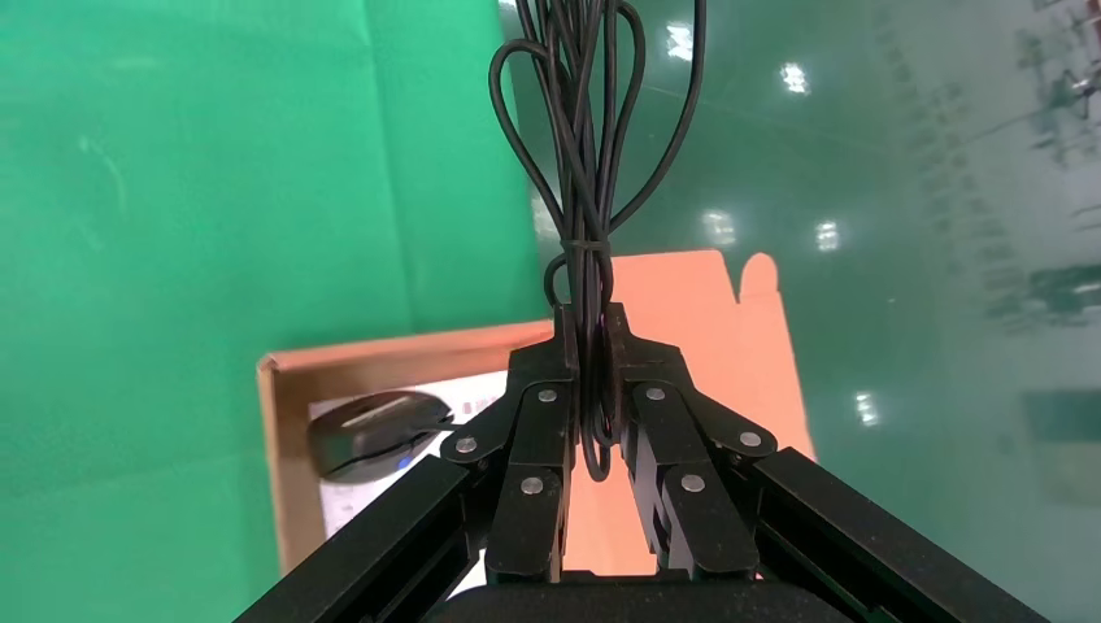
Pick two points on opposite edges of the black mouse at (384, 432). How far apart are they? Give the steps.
Real size: about 8.4 cm
Edges: (312, 457), (450, 411)
Size in pixels = sqrt((450 - 312)^2 + (457 - 411)^2) = 145 px
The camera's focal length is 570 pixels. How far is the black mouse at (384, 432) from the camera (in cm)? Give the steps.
Distance from the camera = focal length * real size / size in pixels = 570 * 8.4 / 145 = 33.0 cm
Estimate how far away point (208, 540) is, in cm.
29.7
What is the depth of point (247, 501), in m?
0.311
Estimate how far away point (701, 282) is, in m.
0.485
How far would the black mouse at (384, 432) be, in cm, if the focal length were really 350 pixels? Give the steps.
Distance from the camera = focal length * real size / size in pixels = 350 * 8.4 / 145 = 20.3 cm
